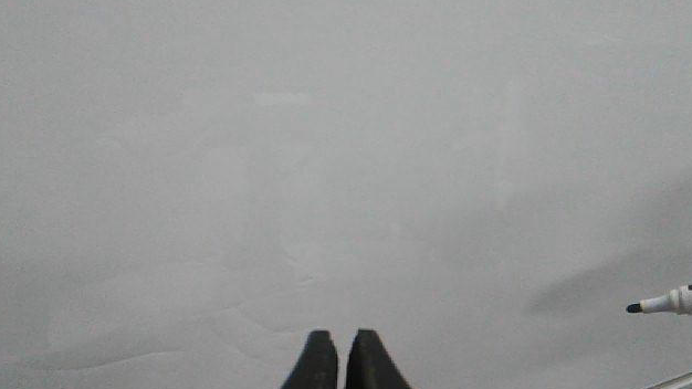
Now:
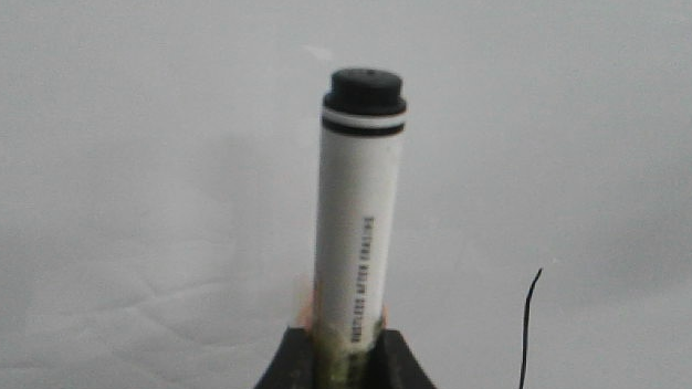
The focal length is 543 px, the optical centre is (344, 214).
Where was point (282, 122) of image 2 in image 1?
[338, 189]
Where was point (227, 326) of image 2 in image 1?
[298, 323]
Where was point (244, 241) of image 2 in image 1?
[312, 266]
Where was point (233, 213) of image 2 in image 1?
[306, 249]
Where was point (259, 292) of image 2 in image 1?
[319, 299]
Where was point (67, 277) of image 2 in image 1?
[205, 296]
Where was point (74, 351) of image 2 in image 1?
[204, 344]
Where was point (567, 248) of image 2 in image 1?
[520, 258]
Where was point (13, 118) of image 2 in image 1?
[185, 200]
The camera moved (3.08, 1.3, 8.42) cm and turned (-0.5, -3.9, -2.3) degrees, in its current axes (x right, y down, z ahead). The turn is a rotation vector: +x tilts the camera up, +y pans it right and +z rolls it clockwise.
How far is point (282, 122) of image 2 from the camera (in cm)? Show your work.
Same point in image 1: (338, 189)
Lens distortion: small
Without the rotation = (338, 189) rotated by (0.5, 3.9, 2.3) degrees = (376, 185)
Disparity in x = 376 − 282 = 94 px
Pixels from centre = 376 − 344 = 32 px
Depth = (focal length × move right − pixels from centre × move ahead) ÷ disparity = (543 × 3.08 − 32 × 8.42) ÷ 94 = (1672.44 − 269.44) ÷ 94 = 1403 ÷ 94 = 14.9 cm
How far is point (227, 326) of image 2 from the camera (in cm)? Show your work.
Same point in image 1: (298, 323)
Lens distortion: small
Without the rotation = (298, 323) rotated by (0.5, 3.9, 2.3) degrees = (331, 317)
Disparity in x = 331 − 227 = 104 px
Pixels from centre = 331 − 344 = -13 px
Depth = (focal length × move right − pixels from centre × move ahead) ÷ disparity = (543 × 3.08 − (-13) × 8.42) ÷ 104 = (1672.44 − (-109.46)) ÷ 104 = 1781.9 ÷ 104 = 17.1 cm
